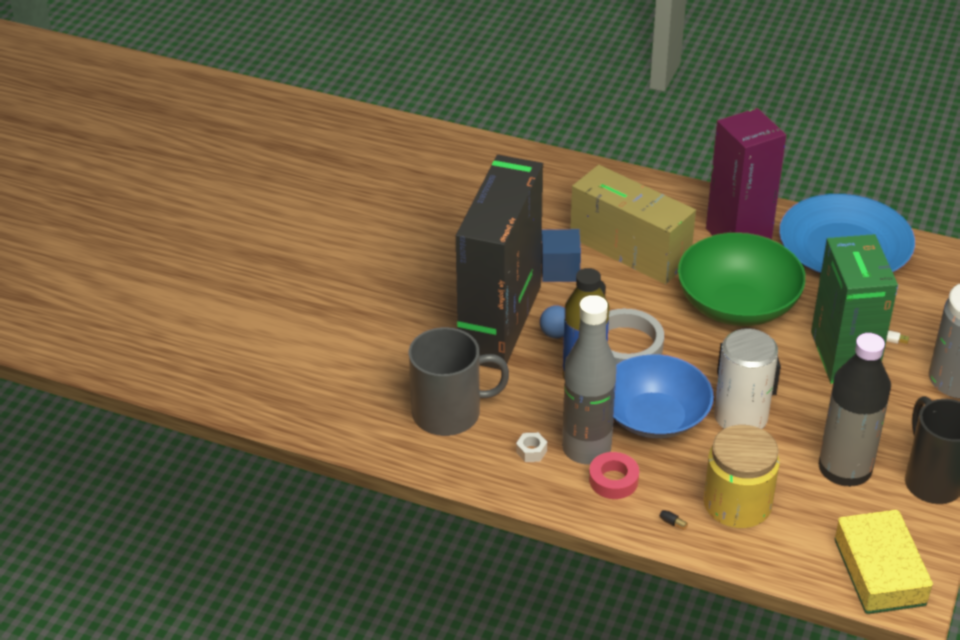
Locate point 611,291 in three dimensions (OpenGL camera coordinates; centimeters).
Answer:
(17.6, 3.8, -224.2)

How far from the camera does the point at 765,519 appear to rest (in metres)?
1.93

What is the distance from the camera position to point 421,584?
3041 mm

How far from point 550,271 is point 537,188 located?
0.17 m

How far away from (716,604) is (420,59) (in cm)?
185.7

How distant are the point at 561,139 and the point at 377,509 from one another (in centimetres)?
124.5

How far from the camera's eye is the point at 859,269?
2.02m

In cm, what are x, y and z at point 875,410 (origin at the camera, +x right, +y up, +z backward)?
(44.9, -10.3, -189.6)

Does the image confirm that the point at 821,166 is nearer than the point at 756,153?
No

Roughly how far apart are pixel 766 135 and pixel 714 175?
0.11 m

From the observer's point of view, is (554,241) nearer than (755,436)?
No

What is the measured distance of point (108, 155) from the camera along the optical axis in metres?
2.48

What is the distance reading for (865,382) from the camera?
6.158 feet

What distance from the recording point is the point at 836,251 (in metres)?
2.05

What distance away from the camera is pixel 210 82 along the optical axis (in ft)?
8.59

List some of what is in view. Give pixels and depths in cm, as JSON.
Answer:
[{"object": "box", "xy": [500, 256], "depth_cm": 200.3}]

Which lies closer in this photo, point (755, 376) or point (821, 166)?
point (755, 376)

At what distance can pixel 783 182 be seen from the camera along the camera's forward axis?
3.91 meters
